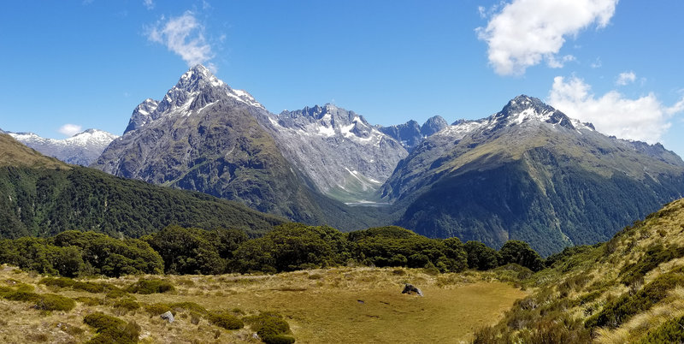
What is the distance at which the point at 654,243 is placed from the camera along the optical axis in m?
40.2

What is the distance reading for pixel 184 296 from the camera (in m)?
41.1

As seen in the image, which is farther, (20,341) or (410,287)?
(410,287)

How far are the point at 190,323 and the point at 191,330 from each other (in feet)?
5.10

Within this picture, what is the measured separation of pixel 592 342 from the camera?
1734 cm

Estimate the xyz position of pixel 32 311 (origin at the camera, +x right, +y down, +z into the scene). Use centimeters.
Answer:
(-2031, 919, 2505)

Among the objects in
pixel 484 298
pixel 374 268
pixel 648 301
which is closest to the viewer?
pixel 648 301

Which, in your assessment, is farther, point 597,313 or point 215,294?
point 215,294

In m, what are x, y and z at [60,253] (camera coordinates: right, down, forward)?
(-56.40, 16.35, 76.31)

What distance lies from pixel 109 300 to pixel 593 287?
41423 mm

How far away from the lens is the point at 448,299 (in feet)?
152

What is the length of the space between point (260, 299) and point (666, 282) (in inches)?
1388

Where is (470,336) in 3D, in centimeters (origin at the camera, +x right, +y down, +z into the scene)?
(1026, 1312, 3039)

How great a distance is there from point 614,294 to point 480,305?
18110mm

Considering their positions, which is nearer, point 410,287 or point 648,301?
point 648,301

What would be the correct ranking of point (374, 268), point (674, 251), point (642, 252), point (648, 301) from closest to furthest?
point (648, 301)
point (674, 251)
point (642, 252)
point (374, 268)

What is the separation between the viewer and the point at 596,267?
145 ft

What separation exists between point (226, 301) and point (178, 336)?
47.6ft

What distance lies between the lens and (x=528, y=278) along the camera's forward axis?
63750 mm

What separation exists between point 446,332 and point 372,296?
14144mm

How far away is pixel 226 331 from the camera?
94.3 ft

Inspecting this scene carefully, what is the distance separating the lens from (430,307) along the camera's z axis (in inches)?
1638

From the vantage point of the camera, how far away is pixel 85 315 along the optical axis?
86.2ft
